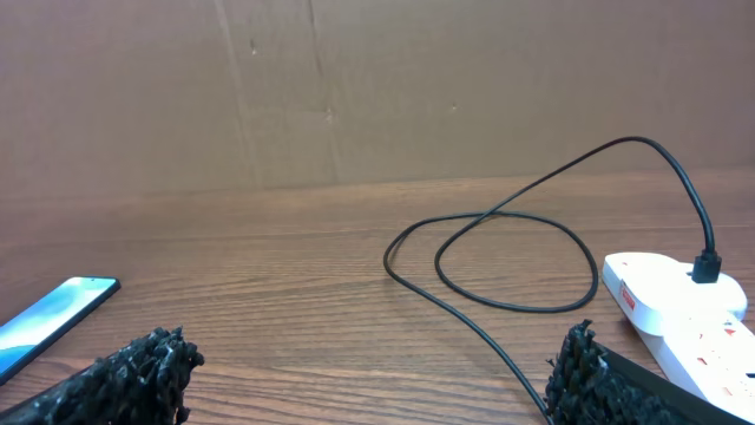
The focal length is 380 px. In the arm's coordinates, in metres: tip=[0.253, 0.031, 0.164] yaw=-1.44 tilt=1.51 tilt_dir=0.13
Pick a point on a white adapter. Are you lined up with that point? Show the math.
White adapter: at (685, 313)
Spot straight below the gripper: below the picture
Gap right in the picture ≈ 0.203 m
Gap up in the picture ≈ 0.132 m
Picture right, in the arm's axes = (cos(yaw), sin(yaw)) = (cos(-1.44), sin(-1.44)) = (0.130, -0.991)
Picture up, in the arm's axes = (-sin(yaw), cos(yaw)) = (0.991, 0.130)
Move = gap right * picture right + gap up * picture up = 0.203 * (0.130, -0.991) + 0.132 * (0.991, 0.130) = (0.157, -0.184) m
New position = tip + move = (0.253, 0.031) + (0.157, -0.184) = (0.410, -0.153) m
Length of the move = sqrt(0.157^2 + (-0.184)^2) = 0.242 m
Lined up (within 0.02 m)? 0.242 >= 0.02, so no
